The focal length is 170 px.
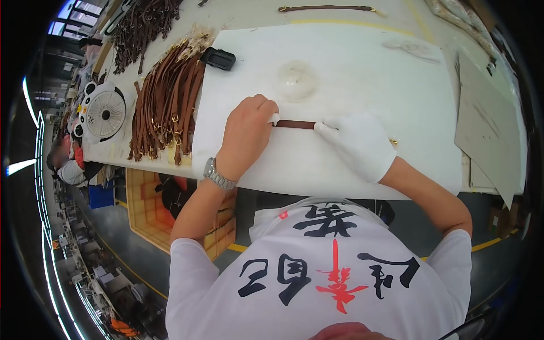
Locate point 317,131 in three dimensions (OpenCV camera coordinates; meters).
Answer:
(0.083, -0.079, 0.338)

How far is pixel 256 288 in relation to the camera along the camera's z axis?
0.189m

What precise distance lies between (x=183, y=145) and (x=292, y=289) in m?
0.426

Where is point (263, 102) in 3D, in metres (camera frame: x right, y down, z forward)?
(-0.023, -0.125, 0.303)

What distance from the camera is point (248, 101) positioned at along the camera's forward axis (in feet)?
1.005

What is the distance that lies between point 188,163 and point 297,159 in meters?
0.292

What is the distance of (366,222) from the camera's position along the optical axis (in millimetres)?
285

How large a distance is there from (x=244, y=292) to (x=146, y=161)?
548mm

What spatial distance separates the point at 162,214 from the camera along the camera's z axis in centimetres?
135.3

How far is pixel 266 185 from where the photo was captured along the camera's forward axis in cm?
39.5

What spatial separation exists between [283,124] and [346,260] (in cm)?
28.0

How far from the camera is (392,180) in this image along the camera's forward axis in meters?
0.261

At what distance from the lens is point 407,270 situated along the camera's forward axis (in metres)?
0.157

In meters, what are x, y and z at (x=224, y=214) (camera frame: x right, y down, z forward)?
(-0.327, 0.282, 1.046)

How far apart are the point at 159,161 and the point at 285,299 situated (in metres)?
0.521

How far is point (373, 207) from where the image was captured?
0.388 metres

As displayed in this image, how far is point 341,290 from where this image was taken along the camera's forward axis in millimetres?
167
